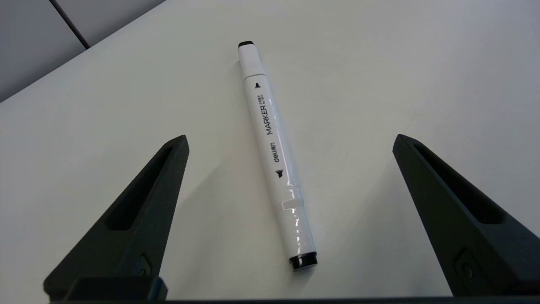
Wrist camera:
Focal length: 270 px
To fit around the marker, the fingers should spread 1.6 cm.
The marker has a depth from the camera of 14.0 cm.
